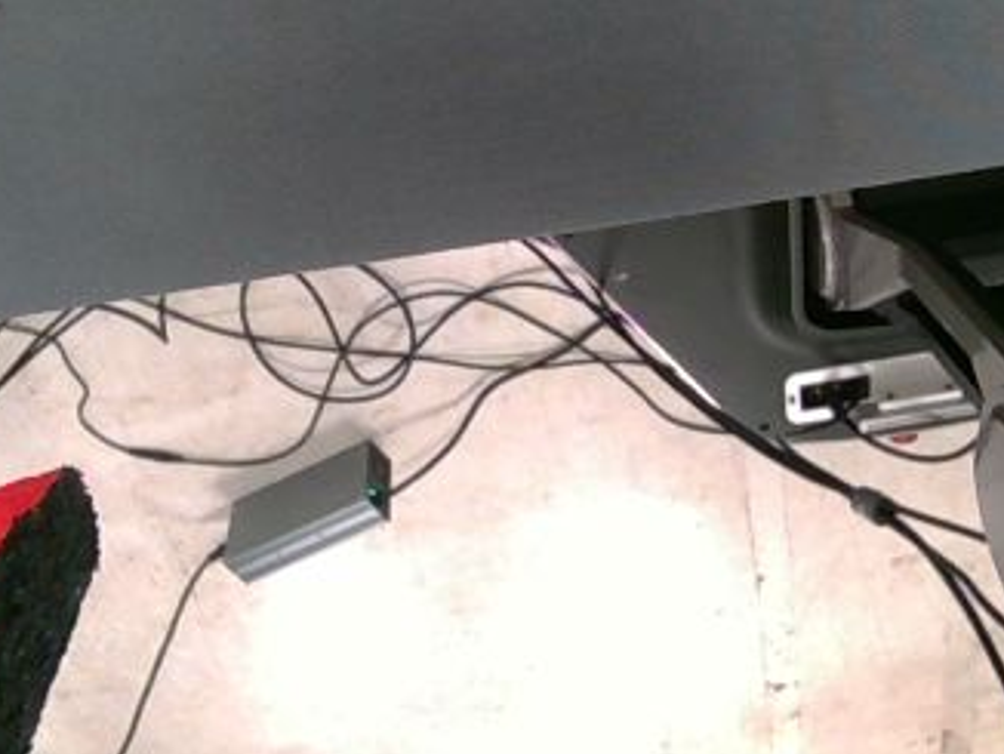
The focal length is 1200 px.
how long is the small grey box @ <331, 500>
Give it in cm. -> 22 cm.
